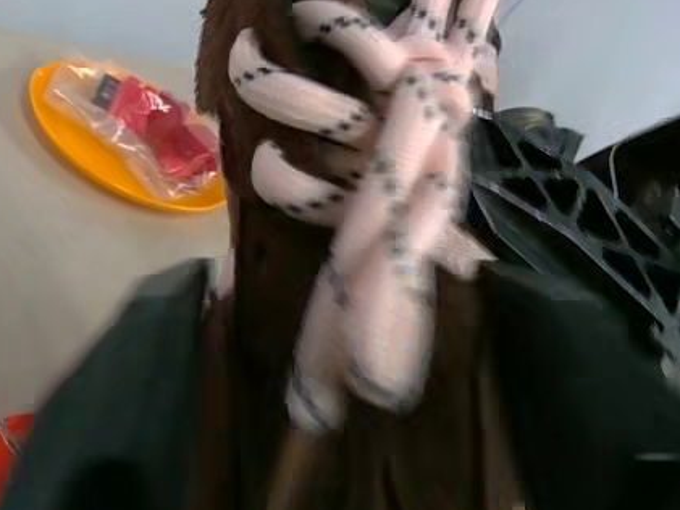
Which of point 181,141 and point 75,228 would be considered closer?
point 75,228

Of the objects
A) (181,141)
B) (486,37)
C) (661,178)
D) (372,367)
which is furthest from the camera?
(181,141)

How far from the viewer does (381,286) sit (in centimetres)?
7.4

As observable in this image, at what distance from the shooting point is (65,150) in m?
0.444

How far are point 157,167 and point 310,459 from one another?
1.459 ft

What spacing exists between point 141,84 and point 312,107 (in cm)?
47.7

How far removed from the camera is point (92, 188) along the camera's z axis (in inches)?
18.05

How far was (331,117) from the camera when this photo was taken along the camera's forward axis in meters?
0.081

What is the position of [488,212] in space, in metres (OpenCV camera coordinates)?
(0.024, -0.007, 0.107)

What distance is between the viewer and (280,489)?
0.093 meters

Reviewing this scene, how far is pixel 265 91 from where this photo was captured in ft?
0.272

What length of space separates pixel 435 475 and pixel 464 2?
73 millimetres

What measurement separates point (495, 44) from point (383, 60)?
0.033 meters

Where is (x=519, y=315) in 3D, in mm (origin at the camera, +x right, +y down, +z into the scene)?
(24, 8, 89)

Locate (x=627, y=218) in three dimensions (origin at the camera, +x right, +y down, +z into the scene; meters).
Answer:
(0.055, -0.007, 0.125)

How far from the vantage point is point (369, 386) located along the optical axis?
0.251 feet

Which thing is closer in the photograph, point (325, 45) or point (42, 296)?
point (325, 45)

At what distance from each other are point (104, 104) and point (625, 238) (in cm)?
45.5

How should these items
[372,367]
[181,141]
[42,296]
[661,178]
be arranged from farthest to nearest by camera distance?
[181,141]
[42,296]
[661,178]
[372,367]

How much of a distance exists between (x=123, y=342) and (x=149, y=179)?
17.26 inches

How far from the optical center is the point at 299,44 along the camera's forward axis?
8.7 centimetres

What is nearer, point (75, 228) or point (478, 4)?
point (478, 4)

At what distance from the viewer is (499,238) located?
0.107 meters
